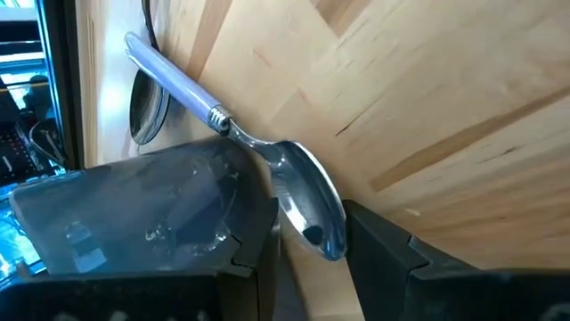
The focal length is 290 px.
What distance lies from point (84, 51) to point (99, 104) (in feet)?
0.16

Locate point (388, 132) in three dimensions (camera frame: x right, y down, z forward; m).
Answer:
(0.030, -0.008, 0.088)

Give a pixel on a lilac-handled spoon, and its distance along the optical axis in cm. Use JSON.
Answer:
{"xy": [305, 193], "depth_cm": 10.7}

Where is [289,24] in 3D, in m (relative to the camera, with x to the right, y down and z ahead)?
(0.000, -0.046, 0.098)

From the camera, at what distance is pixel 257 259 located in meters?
0.06

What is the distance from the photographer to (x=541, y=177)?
2.63 inches

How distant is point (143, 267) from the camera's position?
9.5 cm

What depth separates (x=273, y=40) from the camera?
105 mm

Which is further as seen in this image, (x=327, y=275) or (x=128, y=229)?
(x=327, y=275)

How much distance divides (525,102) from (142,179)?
121mm

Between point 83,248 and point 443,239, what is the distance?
11.2cm

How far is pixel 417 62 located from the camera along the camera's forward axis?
7.5 centimetres

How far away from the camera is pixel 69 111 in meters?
0.32

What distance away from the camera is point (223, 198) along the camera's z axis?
0.410 feet

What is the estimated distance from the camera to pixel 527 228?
0.238ft

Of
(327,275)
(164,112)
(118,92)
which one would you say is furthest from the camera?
(118,92)

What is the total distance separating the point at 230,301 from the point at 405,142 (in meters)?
0.07
